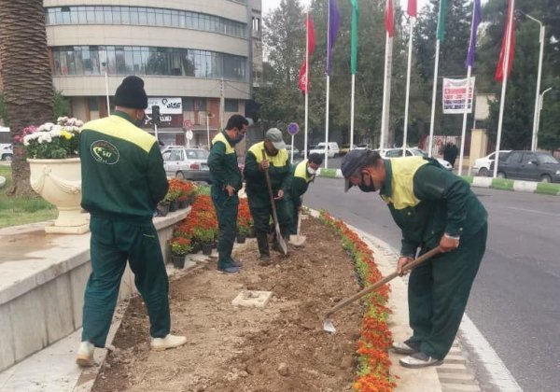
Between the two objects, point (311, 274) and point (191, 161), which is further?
point (191, 161)

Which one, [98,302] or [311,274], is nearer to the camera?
[98,302]

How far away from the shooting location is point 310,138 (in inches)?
1959

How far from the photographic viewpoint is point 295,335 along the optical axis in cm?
374

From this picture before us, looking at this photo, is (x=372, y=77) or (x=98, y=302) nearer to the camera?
(x=98, y=302)

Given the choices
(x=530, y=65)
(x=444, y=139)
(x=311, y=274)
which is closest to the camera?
(x=311, y=274)

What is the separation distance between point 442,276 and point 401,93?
3376cm

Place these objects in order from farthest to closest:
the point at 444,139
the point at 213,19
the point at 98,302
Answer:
the point at 213,19 → the point at 444,139 → the point at 98,302

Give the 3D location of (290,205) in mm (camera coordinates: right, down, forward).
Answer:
(155, 142, 6621)

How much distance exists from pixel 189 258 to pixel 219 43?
38.2 m

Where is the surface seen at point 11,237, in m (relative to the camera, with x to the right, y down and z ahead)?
(-2.73, 0.42, 4.66)

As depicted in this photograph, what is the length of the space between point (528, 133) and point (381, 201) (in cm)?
1846

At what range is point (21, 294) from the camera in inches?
123

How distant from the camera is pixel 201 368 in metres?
3.27

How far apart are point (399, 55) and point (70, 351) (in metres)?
35.1

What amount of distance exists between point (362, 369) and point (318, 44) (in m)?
37.5

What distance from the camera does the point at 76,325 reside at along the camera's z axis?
380 centimetres

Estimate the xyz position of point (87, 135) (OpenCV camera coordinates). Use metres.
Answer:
(-1.31, -0.41, 3.12)

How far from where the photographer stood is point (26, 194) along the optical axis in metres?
8.09

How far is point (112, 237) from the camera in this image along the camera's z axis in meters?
3.18

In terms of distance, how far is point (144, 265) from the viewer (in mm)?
3326

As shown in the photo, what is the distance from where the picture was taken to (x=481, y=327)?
4.32 meters

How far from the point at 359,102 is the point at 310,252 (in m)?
30.3
